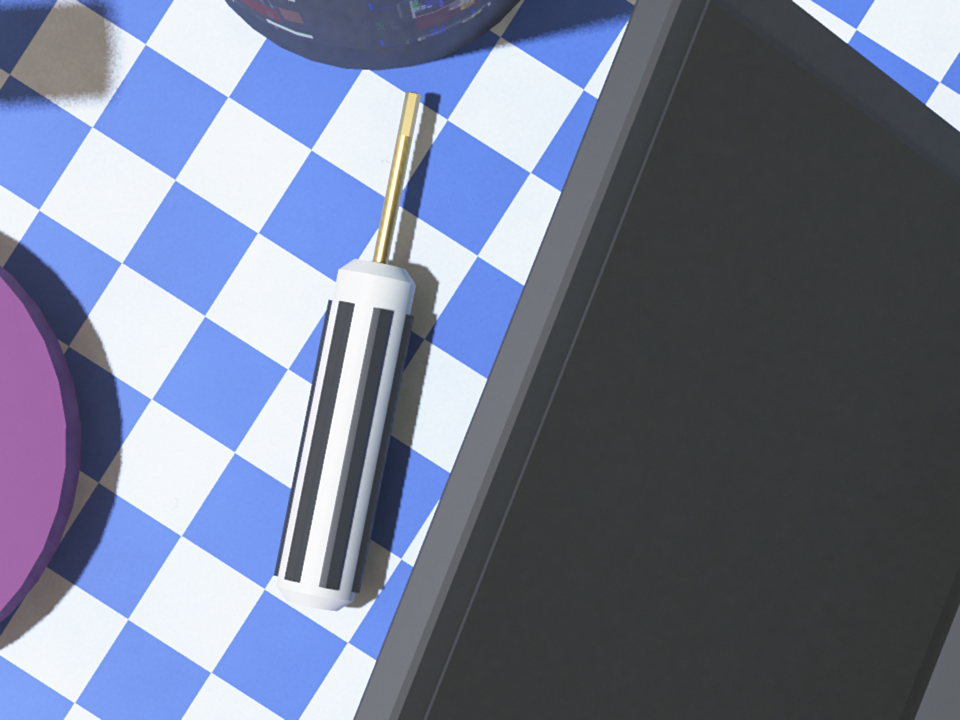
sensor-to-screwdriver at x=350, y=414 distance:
68.4 cm
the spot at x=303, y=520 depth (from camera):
68.4 cm
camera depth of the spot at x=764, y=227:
55.6 cm
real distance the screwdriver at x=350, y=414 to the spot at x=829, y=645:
12.1 cm
